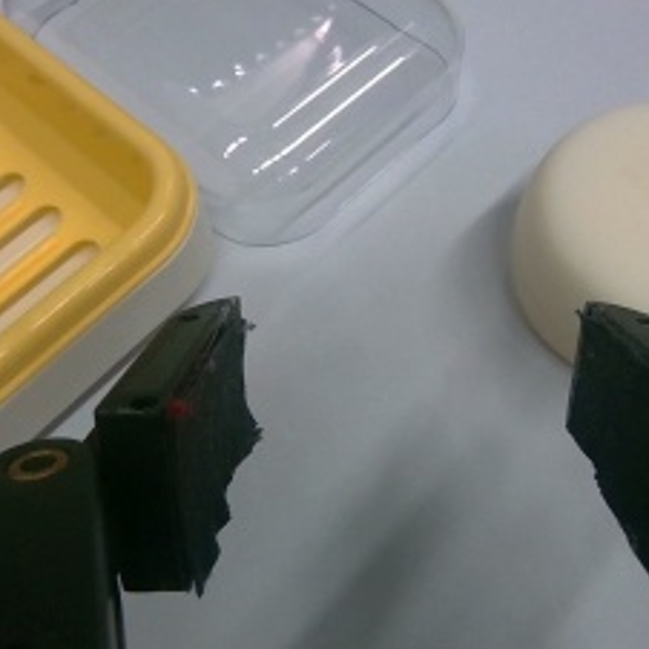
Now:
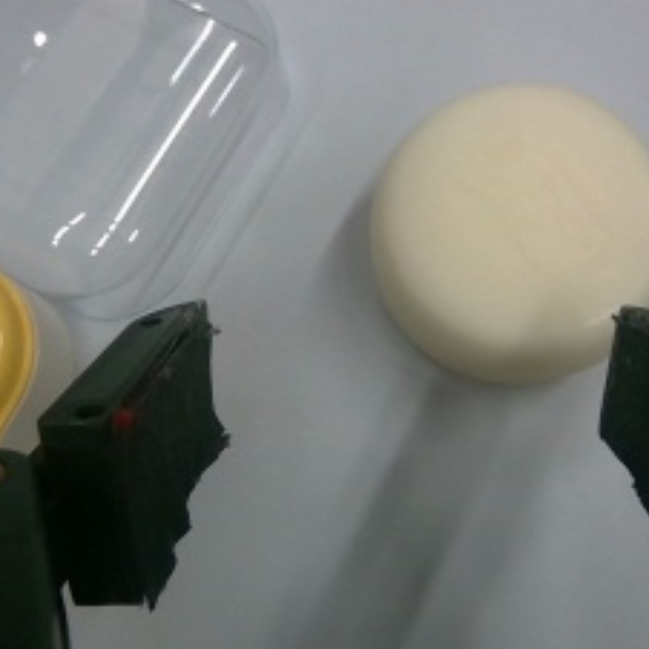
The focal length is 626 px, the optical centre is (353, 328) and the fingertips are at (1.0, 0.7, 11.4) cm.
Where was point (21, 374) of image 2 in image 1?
[154, 260]
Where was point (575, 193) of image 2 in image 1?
out of view
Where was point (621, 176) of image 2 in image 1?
out of view
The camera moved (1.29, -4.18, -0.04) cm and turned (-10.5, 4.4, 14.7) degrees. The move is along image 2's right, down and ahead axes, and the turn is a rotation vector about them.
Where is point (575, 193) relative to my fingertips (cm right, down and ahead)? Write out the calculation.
Match in image 1: out of view, so can't triangulate
Depth by eye ≈ 12.8 cm
Right of the camera = (x - centre x) × depth / focal length = (575 - 353) × 12.8 / 626 = 4.5 cm
Down from the camera = (y - centre y) × depth / focal length = (193 - 328) × 12.8 / 626 = -2.8 cm
Offset = (right, down, depth) - fingertips = (4.5, -2.8, 12.8) - (1.0, 0.7, 11.4) = (3.5, -3.5, 1.4) cm
Between the fingers? no
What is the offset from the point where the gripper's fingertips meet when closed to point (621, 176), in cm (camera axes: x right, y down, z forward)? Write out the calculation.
Match in image 1: out of view, so can't triangulate
Depth by eye ≈ 13.0 cm
Right of the camera = (x - centre x) × depth / focal length = (621 - 353) × 13.0 / 626 = 5.6 cm
Down from the camera = (y - centre y) × depth / focal length = (176 - 328) × 13.0 / 626 = -3.2 cm
Offset = (right, down, depth) - fingertips = (5.6, -3.2, 13.0) - (1.0, 0.7, 11.4) = (4.6, -3.9, 1.6) cm
Between the fingers? no
